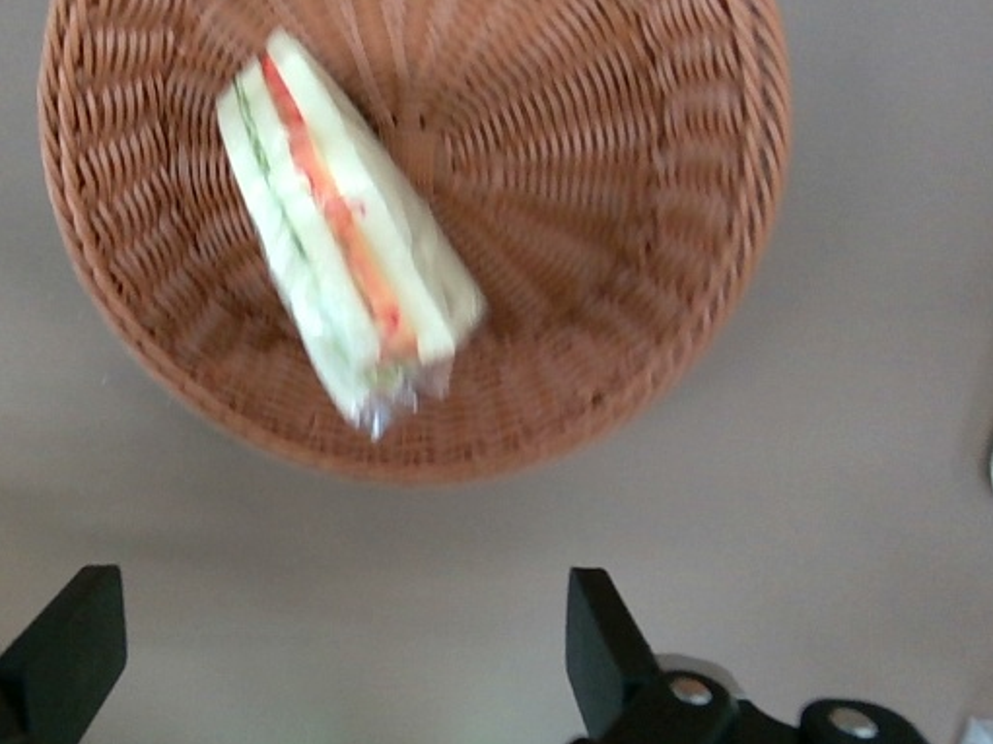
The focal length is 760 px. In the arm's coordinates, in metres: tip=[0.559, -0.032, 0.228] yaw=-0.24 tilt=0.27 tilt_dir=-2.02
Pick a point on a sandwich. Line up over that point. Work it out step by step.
Sandwich: pixel (377, 292)
Spot straight below the gripper: (386, 369)
Gap right in the image ~ -0.004 m
Gap up in the image ~ 0.023 m
Image right, in the arm's axes = (cos(yaw), sin(yaw)) = (cos(-0.24), sin(-0.24)) = (0.971, -0.238)
Image up, in the arm's axes = (-sin(yaw), cos(yaw)) = (0.238, 0.971)
Move = gap right * image right + gap up * image up = -0.004 * (0.971, -0.238) + 0.023 * (0.238, 0.971) = (0.002, 0.023) m
Target = tip + move = (0.559, -0.032) + (0.002, 0.023) = (0.561, -0.009) m
Distance to move = sqrt(0.002**2 + 0.023**2) = 0.023 m
Already lined up (within 0.02 m)? 0.023 >= 0.02, so no
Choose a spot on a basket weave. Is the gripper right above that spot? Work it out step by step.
Basket weave: pixel (550, 33)
Spot straight below the gripper: (386, 369)
Gap right in the image ~ 0.062 m
Gap up in the image ~ 0.101 m
Image right, in the arm's axes = (cos(yaw), sin(yaw)) = (cos(-0.24), sin(-0.24)) = (0.971, -0.238)
Image up, in the arm's axes = (-sin(yaw), cos(yaw)) = (0.238, 0.971)
Move = gap right * image right + gap up * image up = 0.062 * (0.971, -0.238) + 0.101 * (0.238, 0.971) = (0.084, 0.083) m
Target = tip + move = (0.559, -0.032) + (0.084, 0.083) = (0.643, 0.051) m
Distance to move = sqrt(0.084**2 + 0.083**2) = 0.118 m
Lined up (within 0.02 m)? 0.118 >= 0.02, so no
